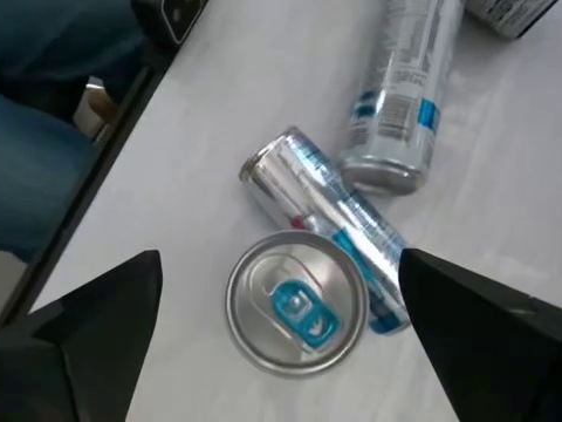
**Find the distance between the upright can at x=296, y=303 and the camera. Roughly is fine.**
The distance between the lens and the upright can at x=296, y=303 is 14 cm.

**Can you tell me whether the point at x=233, y=301 or the point at x=175, y=247 is closer to the camera?**
Weighing the point at x=233, y=301 against the point at x=175, y=247 for camera distance, the nearer is the point at x=233, y=301.

**The point at x=502, y=165 — depth? Roughly is fine.**
The camera is separated from the point at x=502, y=165 by 29 cm.

**How much farther off is the point at x=189, y=53 than the point at x=255, y=288? Roughly is fine.**
How much farther the point at x=189, y=53 is than the point at x=255, y=288 from the camera: 16 cm.

**Need depth of the point at x=353, y=149 from the camera. Roughly is fine.**
The estimated depth of the point at x=353, y=149 from the camera is 25 cm.

